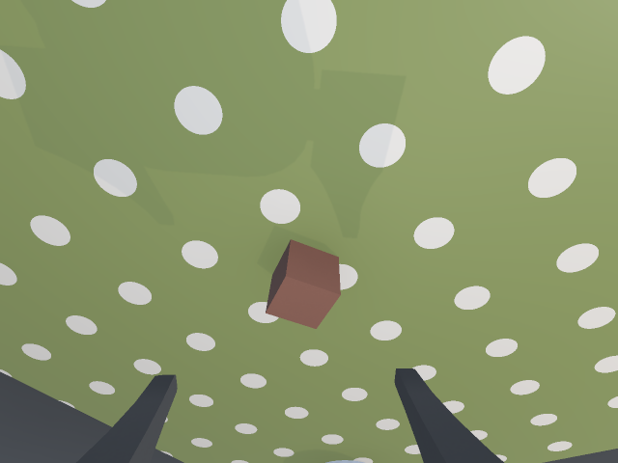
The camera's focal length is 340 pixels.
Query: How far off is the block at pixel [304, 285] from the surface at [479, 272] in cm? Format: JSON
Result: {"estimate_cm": 8.1}
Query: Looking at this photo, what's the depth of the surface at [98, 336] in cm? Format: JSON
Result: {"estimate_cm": 18.9}
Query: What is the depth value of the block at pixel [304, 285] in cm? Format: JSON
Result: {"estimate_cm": 12.9}
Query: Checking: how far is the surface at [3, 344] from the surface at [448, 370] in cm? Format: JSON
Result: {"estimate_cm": 25.9}
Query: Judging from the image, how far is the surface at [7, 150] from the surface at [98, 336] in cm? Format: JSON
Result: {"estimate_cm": 10.9}
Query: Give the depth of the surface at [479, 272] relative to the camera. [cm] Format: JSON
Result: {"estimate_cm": 15.2}
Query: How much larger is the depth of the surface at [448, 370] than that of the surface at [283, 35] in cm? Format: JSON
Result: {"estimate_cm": 9.6}
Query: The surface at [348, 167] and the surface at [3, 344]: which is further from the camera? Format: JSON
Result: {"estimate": "surface at [3, 344]"}
